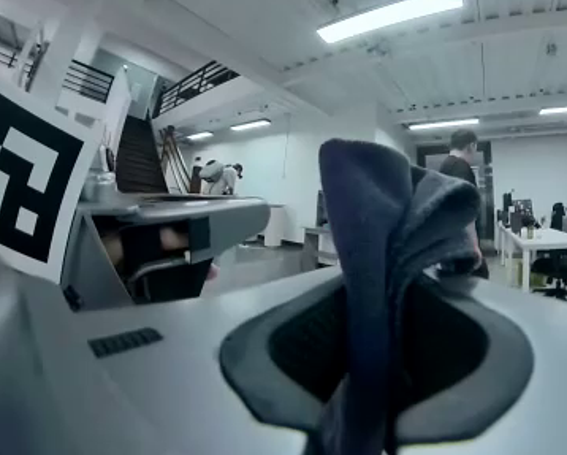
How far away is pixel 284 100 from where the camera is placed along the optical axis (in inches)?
155.37

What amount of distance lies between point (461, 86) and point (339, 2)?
7.223 feet

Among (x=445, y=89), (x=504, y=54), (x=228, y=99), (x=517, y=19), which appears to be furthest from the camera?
(x=228, y=99)

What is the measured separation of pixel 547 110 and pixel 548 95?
1.515ft

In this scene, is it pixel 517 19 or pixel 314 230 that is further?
pixel 314 230

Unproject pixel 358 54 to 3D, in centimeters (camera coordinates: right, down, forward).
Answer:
(69.5, -184.6, 205.7)

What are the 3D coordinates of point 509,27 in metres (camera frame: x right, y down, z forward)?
(1.789, -1.623, 0.907)

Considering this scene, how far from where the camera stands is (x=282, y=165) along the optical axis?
15.121ft

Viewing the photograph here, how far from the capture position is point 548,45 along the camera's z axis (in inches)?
35.93

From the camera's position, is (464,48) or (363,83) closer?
(464,48)

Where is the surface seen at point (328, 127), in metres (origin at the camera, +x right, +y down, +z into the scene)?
(0.705, -1.693, 3.863)

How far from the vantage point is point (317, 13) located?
66.63 inches

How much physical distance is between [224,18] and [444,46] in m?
2.326

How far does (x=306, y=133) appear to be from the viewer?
4.202 meters

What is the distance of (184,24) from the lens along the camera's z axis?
6.696 feet

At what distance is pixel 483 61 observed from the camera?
160.8 centimetres

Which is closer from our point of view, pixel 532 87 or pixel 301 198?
pixel 532 87

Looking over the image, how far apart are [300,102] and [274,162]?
152.5 centimetres

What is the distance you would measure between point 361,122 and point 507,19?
2598mm

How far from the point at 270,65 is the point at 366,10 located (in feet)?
6.290

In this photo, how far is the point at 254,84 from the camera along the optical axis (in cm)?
337.1

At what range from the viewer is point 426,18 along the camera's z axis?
4.344 ft

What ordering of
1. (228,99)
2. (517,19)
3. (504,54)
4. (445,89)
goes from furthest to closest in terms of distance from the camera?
1. (228,99)
2. (445,89)
3. (504,54)
4. (517,19)
